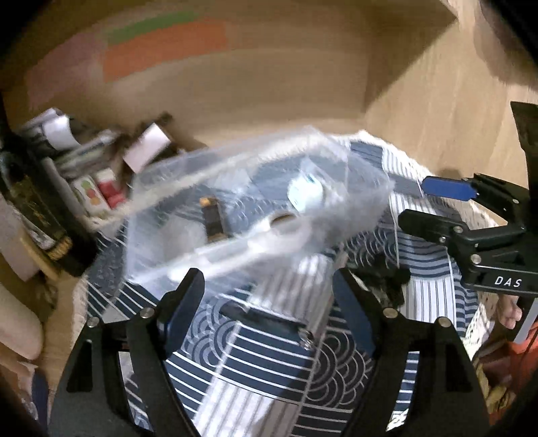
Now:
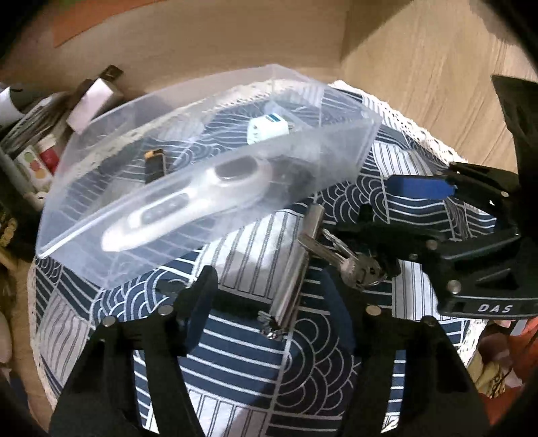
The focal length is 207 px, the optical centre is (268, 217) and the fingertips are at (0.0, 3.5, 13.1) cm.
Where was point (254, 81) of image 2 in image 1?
[291, 137]
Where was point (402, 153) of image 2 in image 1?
[415, 201]
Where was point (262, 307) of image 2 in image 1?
[300, 325]
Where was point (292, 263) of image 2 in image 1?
[324, 295]
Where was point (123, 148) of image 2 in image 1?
[179, 191]
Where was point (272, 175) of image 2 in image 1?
[311, 229]
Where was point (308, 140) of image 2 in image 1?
[340, 208]
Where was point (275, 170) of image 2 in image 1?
[312, 226]
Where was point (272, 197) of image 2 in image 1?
[309, 245]
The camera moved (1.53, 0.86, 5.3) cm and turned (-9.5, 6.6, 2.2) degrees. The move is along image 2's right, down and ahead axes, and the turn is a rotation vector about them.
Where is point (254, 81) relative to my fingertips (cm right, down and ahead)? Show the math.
Match in image 1: (291, 137)
Lens distortion: too large to triangulate
Depth by eye: about 22.0 cm
Right of the camera: about -1.7 cm
Down from the camera: about -17.1 cm
From the fingertips = (right, down, depth) - fingertips = (-1.7, -17.1, 22.0) - (0.0, 3.5, 13.1) = (-1.7, -20.6, 8.9) cm
Between the fingers? no
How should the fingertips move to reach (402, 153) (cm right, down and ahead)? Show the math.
Match in image 1: (415, 201)
Lens distortion: too large to triangulate
Depth by eye: about 22.0 cm
Right of the camera: about 17.6 cm
Down from the camera: about -8.4 cm
From the fingertips = (right, down, depth) - fingertips = (17.6, -8.4, 22.0) - (0.0, 3.5, 13.1) = (17.6, -11.9, 8.9) cm
Between the fingers? no
